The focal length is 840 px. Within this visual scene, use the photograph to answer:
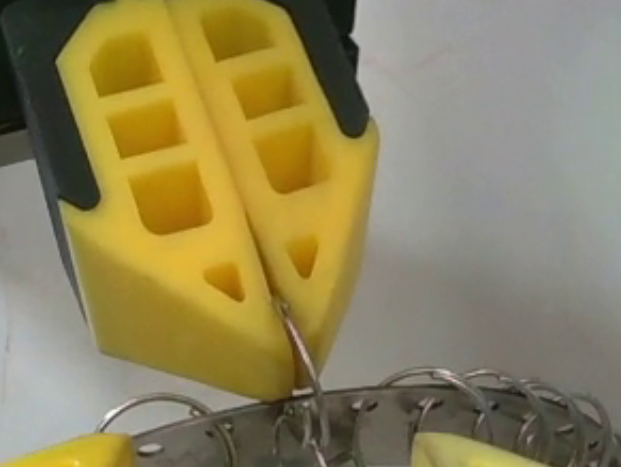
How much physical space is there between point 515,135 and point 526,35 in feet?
0.310

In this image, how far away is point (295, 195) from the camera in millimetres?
124

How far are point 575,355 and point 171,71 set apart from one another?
28.6 centimetres

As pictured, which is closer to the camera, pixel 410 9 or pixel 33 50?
pixel 33 50

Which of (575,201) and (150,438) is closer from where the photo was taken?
(150,438)

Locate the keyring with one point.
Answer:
[205, 451]

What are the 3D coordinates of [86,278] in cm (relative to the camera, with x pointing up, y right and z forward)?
(-0.6, -3.3, 12.2)

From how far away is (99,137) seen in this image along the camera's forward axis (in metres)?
0.120

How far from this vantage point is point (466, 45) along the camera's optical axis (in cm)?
50.7

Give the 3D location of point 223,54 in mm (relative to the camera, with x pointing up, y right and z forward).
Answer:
(30, -15, 137)

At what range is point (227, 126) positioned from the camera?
12.6cm

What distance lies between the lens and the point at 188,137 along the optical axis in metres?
0.123

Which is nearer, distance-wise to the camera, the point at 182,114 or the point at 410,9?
the point at 182,114

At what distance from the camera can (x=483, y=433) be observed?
0.409 feet

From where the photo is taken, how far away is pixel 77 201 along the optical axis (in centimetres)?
11.6

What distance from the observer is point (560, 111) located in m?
0.471

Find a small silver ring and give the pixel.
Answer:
[301, 344]

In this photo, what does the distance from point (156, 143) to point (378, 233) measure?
28.5 cm

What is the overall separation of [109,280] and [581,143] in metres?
0.381
